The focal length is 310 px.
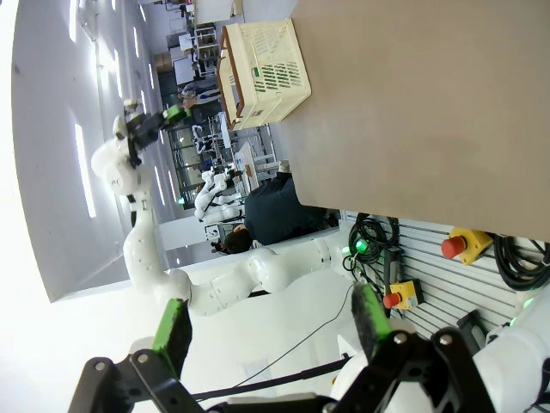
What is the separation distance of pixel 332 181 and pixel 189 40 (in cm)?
621.7

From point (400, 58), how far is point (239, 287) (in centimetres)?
79.7

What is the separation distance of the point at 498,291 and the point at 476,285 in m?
0.071

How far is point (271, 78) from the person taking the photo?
793 mm

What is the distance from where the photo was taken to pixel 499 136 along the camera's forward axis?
30.2 cm

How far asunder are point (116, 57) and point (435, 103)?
578.7 cm

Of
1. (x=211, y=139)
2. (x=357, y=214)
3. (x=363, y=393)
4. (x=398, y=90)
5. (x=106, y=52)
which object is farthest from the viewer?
(x=211, y=139)

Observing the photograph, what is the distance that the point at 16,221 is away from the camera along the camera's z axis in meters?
1.746

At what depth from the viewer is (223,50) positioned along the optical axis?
93.6 centimetres

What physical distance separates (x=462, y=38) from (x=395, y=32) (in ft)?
0.487

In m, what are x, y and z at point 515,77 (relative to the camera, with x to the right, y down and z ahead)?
(0.274, -0.155, 0.249)

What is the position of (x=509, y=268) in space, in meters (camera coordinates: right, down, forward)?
(0.416, 0.098, 0.429)

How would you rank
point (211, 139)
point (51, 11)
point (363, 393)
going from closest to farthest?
point (363, 393) → point (51, 11) → point (211, 139)

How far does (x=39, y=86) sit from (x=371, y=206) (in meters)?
3.099

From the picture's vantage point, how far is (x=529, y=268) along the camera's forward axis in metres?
0.399

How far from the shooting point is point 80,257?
2.648 meters

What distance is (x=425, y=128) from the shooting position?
1.440 feet

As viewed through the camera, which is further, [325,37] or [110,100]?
[110,100]

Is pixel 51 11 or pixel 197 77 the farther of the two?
pixel 197 77

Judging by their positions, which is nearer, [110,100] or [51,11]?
[51,11]

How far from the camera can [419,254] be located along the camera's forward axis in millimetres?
763

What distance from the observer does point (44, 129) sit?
88.30 inches

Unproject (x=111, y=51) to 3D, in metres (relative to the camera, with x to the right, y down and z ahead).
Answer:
(-2.850, -2.833, 4.340)
